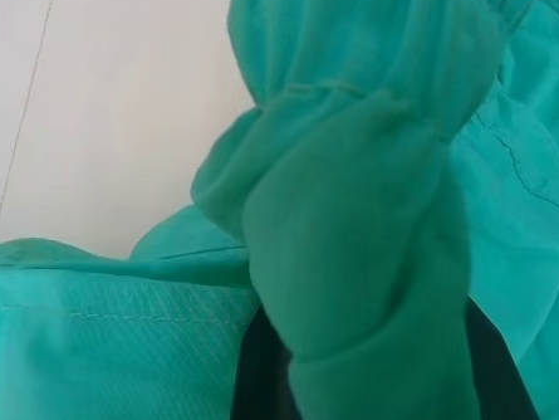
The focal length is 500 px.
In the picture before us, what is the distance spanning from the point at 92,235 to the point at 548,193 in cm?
18.7

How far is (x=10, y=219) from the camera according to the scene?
9.70 inches

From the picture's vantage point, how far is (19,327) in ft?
0.337

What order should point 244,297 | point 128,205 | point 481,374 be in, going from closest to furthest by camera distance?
1. point 481,374
2. point 244,297
3. point 128,205

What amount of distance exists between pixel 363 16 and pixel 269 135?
20 millimetres

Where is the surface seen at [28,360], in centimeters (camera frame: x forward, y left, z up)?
(10.1, 4.9, -2.9)

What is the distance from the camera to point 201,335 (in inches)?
3.48

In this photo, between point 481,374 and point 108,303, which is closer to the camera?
point 481,374

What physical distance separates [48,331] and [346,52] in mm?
78

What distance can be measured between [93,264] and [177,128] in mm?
154

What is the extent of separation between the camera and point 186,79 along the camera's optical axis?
258mm

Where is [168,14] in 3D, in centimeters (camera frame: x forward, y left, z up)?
(28.4, 6.4, 11.3)

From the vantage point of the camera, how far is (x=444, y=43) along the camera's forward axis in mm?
66

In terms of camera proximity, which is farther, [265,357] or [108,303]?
[108,303]

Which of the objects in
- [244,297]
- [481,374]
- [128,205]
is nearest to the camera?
[481,374]

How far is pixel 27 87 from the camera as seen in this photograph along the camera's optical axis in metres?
0.283

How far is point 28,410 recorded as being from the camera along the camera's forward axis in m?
0.099

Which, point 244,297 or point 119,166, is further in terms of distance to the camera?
point 119,166

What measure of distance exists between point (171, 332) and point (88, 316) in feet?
0.061

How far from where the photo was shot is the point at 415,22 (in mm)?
65

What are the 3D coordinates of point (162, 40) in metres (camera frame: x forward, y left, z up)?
(0.275, 0.065, 0.094)

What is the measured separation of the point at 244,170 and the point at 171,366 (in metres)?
0.043

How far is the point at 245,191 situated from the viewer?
6.6cm
